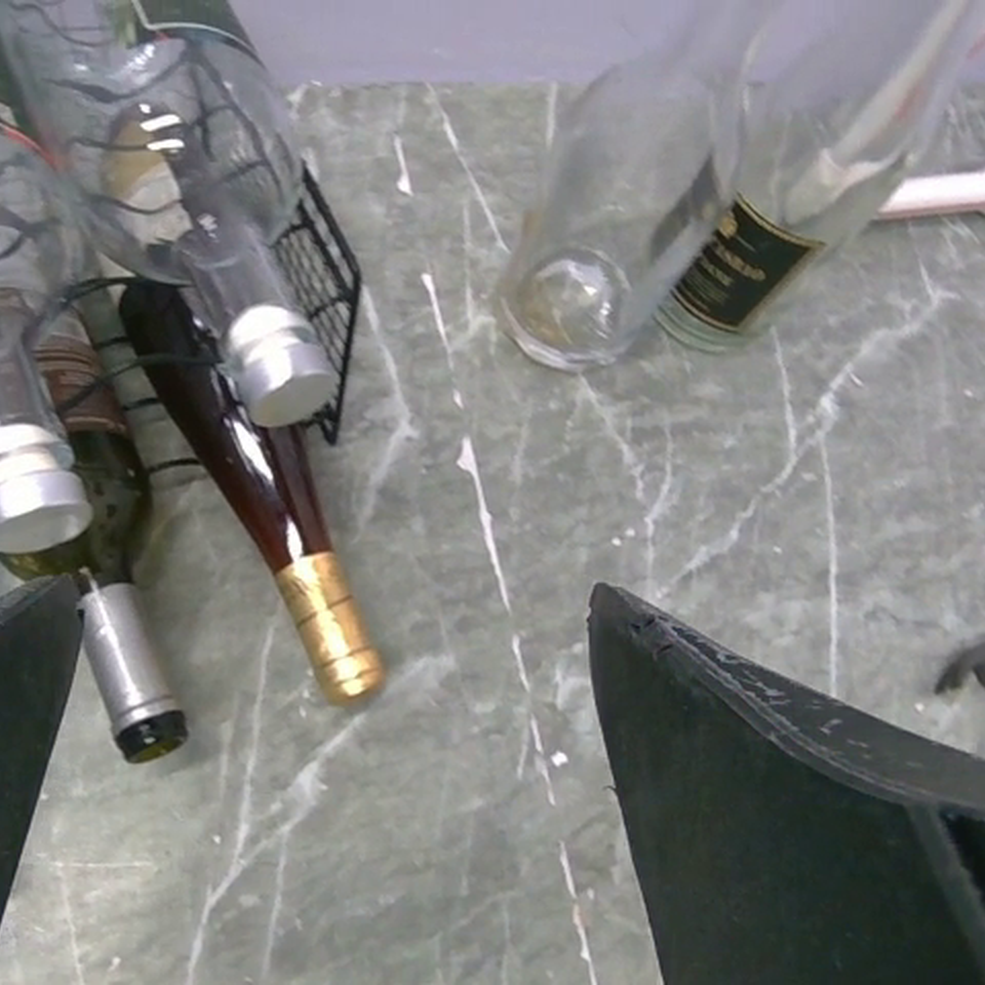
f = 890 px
Answer: to be horizontally centred in the photo, the gold cap at pixel (312, 583) moves right.
With respect to the fingertips, the wine bottle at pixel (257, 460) shows up on the left side of the frame.
